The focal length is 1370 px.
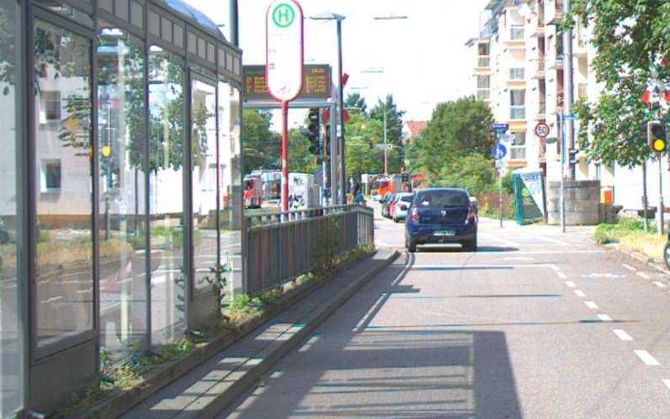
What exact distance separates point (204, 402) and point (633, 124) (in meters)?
31.6

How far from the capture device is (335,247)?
73.2ft

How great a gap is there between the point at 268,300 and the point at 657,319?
15.5 ft

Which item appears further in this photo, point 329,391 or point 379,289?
point 379,289

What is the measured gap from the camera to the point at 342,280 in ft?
70.8

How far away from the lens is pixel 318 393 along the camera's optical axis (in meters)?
10.4

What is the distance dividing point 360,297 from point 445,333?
4.89 metres

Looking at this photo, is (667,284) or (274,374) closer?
(274,374)

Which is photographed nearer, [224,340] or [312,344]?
[224,340]

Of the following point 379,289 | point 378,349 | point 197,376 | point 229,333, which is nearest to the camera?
point 197,376

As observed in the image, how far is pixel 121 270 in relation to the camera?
1069cm

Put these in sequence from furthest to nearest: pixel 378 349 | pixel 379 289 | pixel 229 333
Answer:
pixel 379 289 → pixel 378 349 → pixel 229 333

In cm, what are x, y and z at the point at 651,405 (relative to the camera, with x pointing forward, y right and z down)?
(970, 227, 135)

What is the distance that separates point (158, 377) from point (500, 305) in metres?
9.20

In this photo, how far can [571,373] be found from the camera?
11.4 m

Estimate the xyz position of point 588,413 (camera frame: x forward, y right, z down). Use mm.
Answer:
(9397, 1755, 1356)

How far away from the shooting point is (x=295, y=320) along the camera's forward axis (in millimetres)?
14975

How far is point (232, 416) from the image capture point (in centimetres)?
943

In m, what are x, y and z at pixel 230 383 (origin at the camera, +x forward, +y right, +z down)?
(10.38, -0.76, 1.23)

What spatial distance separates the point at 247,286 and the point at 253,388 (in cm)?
362

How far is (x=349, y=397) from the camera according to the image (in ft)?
33.6

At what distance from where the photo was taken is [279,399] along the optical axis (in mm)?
10240

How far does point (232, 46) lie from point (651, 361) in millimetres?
5749
